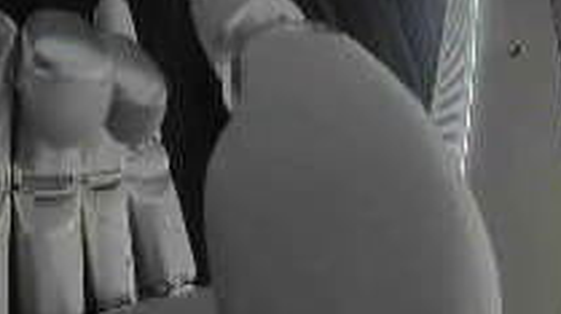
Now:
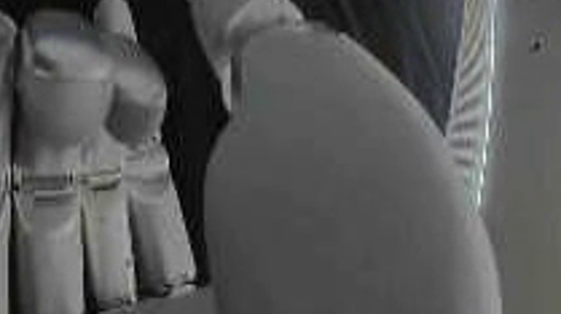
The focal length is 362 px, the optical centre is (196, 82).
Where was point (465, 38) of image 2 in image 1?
[446, 43]
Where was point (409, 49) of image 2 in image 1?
[390, 53]
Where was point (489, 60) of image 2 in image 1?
[470, 64]
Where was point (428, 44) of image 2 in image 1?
[409, 48]
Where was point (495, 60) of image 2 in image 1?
[475, 64]
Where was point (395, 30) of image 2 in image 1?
[376, 32]
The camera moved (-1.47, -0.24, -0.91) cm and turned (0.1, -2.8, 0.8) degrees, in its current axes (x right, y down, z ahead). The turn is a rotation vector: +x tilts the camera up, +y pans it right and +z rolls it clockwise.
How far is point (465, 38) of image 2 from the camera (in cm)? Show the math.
In image 1: (446, 43)
Lens distortion: too large to triangulate
Depth by eye: about 185.3 cm
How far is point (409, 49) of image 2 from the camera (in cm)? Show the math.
In image 1: (390, 53)
Lens distortion: too large to triangulate
Depth by eye: about 136.5 cm
